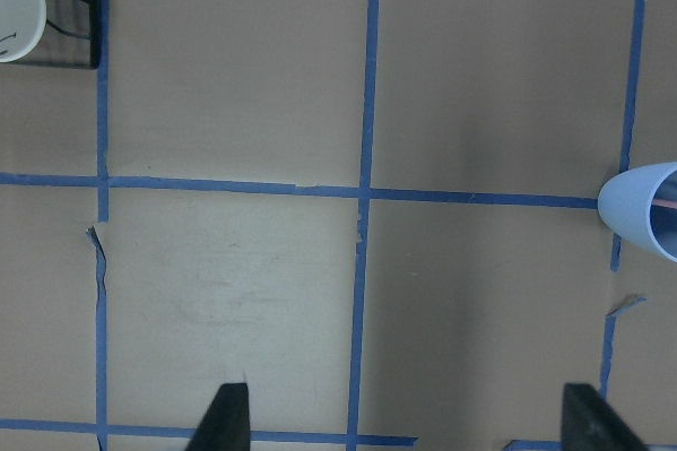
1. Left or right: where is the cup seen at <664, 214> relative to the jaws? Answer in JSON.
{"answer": "right"}
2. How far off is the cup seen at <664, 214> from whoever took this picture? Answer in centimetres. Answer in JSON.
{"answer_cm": 47.8}
